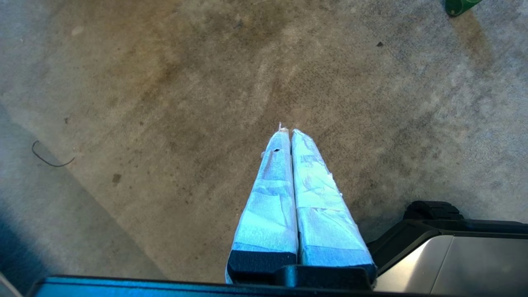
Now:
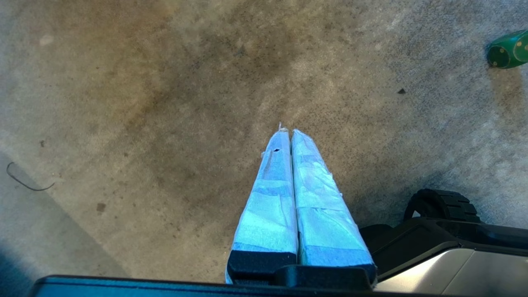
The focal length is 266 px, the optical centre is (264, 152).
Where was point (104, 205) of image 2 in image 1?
[119, 176]
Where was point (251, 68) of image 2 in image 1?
[249, 37]
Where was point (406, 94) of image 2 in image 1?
[384, 46]
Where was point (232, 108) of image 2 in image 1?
[235, 72]
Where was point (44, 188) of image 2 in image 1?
[64, 164]
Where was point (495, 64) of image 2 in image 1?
[453, 12]
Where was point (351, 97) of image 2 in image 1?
[337, 53]
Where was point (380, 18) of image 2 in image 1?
out of view
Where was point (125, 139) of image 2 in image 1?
[141, 109]
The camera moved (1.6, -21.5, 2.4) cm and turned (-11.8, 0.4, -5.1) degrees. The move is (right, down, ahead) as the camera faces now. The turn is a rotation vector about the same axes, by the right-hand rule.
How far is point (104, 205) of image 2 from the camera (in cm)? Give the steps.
Same point in image 1: (119, 176)
Lens distortion: small
With the camera's turn undone = (119, 176) rotated by (11.8, -0.4, 5.1) degrees = (116, 108)
Parallax in y = 108 − 205 = -97 px
Pixels from centre = 108 − 152 = -44 px
Depth = (focal length × move down − pixels from centre × move ahead) / parallax = (266 × (-21.5) − (-44) × 2.4) / (-97) = (-5719 − (-105.6)) / (-97) = -5613.4 / (-97) = 57.9 cm
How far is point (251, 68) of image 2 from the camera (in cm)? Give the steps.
Same point in image 1: (249, 37)
Lens distortion: small
With the camera's turn undone = (249, 37) rotated by (11.8, -0.4, 5.1) degrees = (259, -37)
Parallax in y = -37 − 68 = -105 px
Pixels from centre = -37 − 152 = -189 px
Depth = (focal length × move down − pixels from centre × move ahead) / parallax = (266 × (-21.5) − (-189) × 2.4) / (-105) = (-5719 − (-453.6)) / (-105) = -5265.4 / (-105) = 50.1 cm
